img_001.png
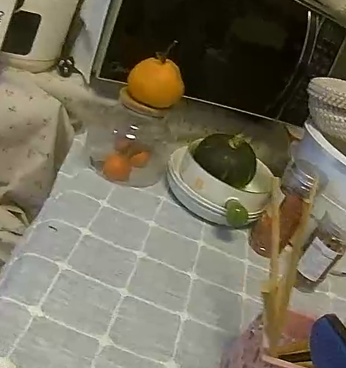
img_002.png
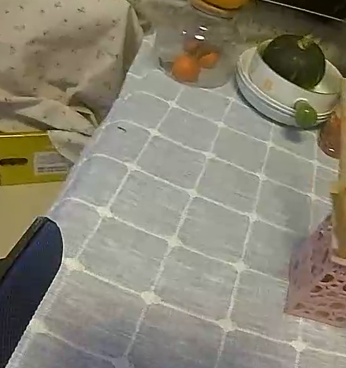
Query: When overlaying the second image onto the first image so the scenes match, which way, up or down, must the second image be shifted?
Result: down
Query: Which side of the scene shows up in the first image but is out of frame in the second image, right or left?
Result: right
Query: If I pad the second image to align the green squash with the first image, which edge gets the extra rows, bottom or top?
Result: top
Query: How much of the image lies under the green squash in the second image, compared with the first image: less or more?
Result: more
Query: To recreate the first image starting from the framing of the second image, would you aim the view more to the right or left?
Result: right
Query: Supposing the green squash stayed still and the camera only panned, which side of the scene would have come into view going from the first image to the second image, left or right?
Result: left
